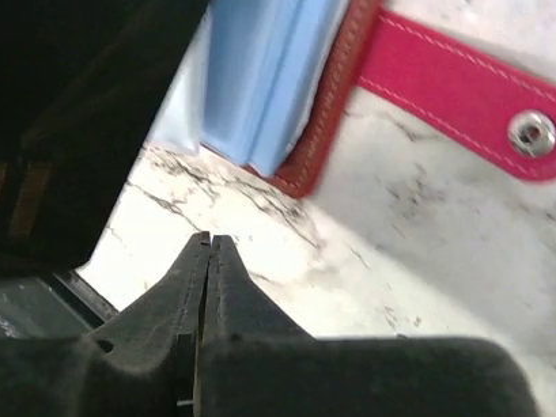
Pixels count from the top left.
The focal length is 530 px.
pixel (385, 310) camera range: 17.5 cm.
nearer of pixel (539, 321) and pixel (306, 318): Pixel (539, 321).
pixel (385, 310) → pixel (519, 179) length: 6.7 cm.
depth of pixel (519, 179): 12.4 cm.
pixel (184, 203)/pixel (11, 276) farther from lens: Pixel (184, 203).
